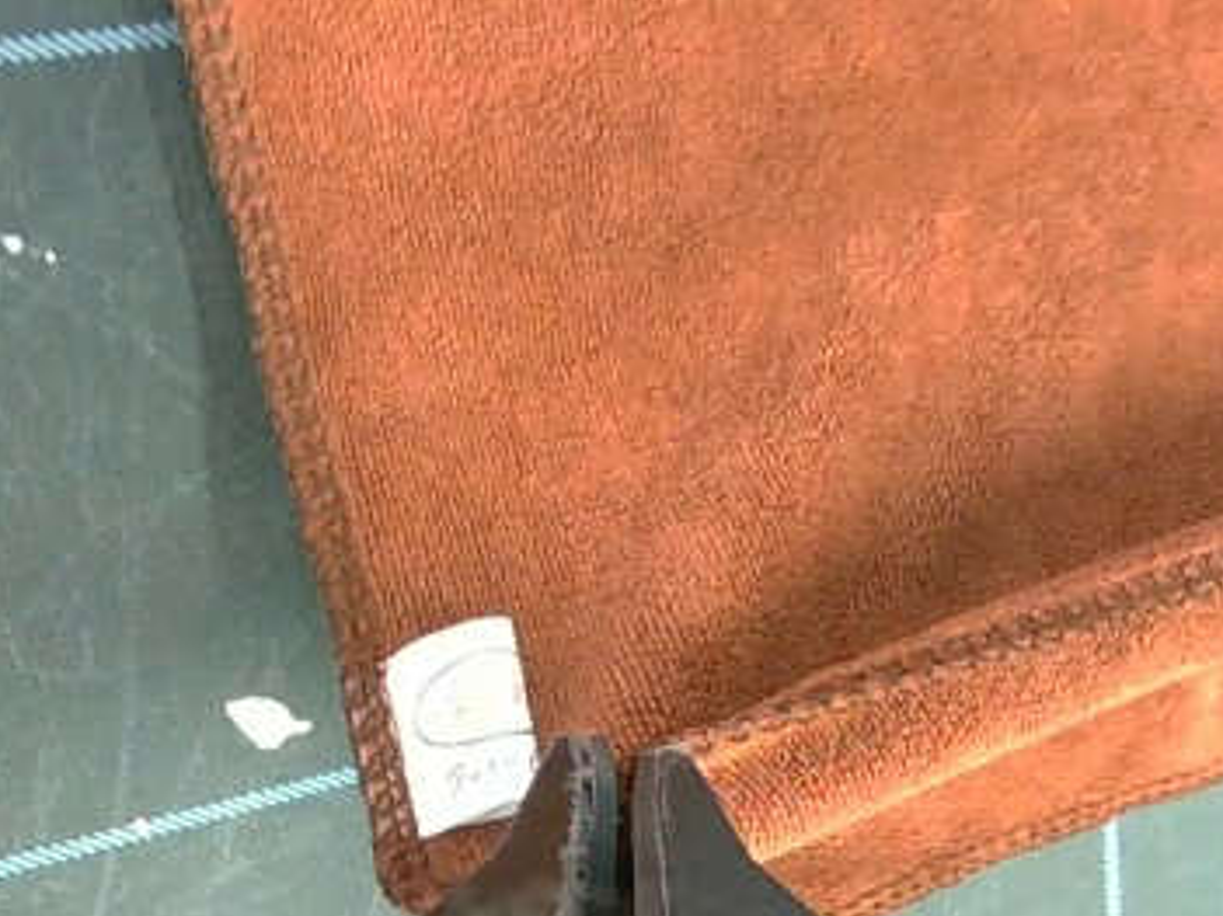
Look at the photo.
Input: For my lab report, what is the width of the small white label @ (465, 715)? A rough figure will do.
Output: 2 centimetres
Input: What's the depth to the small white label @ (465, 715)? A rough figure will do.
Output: 20 centimetres
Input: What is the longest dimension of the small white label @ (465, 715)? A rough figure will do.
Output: 3 centimetres
